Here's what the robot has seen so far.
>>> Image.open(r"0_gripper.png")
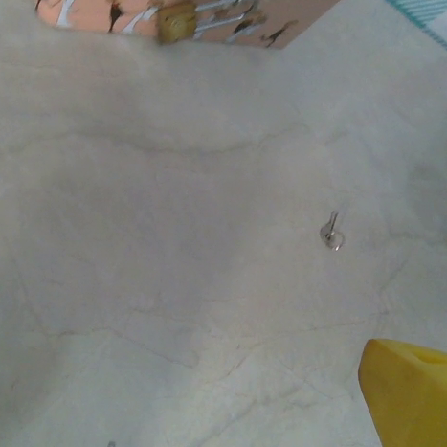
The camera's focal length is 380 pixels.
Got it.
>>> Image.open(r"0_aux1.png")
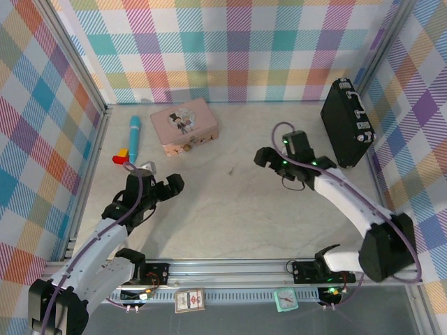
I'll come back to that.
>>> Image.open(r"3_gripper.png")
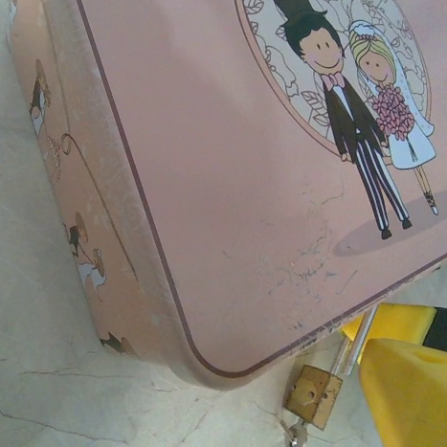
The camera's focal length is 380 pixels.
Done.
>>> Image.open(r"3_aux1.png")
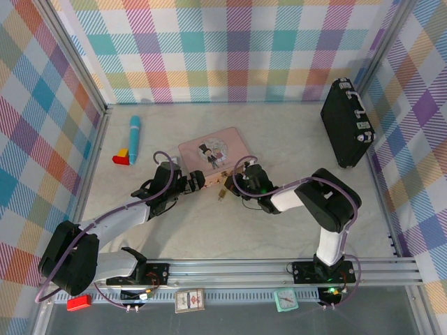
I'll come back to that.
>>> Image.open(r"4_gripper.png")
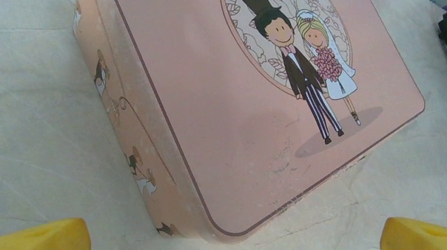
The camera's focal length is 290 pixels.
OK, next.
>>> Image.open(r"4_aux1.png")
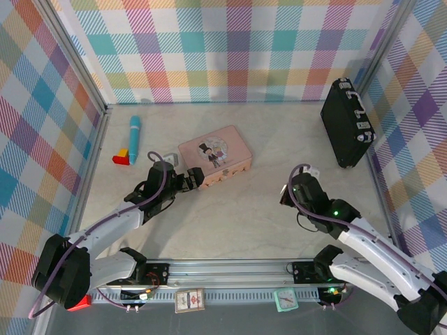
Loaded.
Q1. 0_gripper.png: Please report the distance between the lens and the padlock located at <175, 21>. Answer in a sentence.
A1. Along the camera's viewing axis, the padlock located at <175, 21> is 25.0 centimeters out.

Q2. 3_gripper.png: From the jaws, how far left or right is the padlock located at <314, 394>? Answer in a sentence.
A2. Compared with the fingertips, the padlock located at <314, 394> sits off to the side by 7.6 centimeters to the right.

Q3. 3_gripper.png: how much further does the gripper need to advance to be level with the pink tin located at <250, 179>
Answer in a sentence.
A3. Along where the gripper points, the separation between its tips and the pink tin located at <250, 179> is 4.5 centimeters.

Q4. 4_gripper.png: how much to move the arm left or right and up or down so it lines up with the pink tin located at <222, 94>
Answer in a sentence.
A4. Aligning the claw with the pink tin located at <222, 94> in the end effector's frame takes 0.6 centimeters to the left and 2.1 centimeters up.

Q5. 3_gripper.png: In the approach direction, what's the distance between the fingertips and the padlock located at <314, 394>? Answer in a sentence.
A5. In the gripper's forward direction, the gap from the tips to the padlock located at <314, 394> measures 6.7 centimeters.

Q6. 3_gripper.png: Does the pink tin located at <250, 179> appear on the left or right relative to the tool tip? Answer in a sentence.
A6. The side of the gripper that the pink tin located at <250, 179> is on is the right.

